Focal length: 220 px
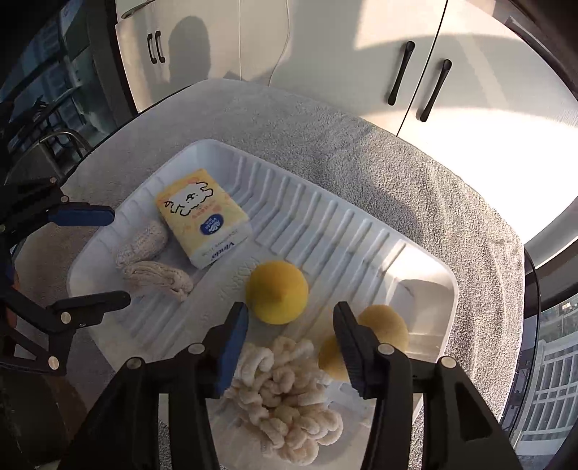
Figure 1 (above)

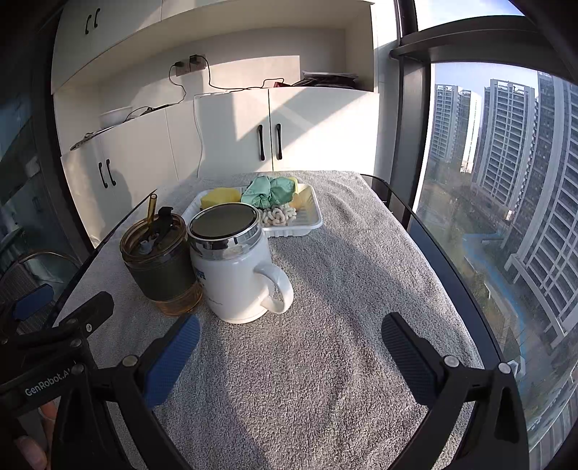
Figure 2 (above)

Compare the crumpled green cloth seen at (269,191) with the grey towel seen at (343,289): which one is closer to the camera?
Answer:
grey towel
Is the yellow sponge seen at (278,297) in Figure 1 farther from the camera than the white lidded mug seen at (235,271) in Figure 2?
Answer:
no
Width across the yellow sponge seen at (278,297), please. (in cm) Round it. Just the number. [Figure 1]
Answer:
4
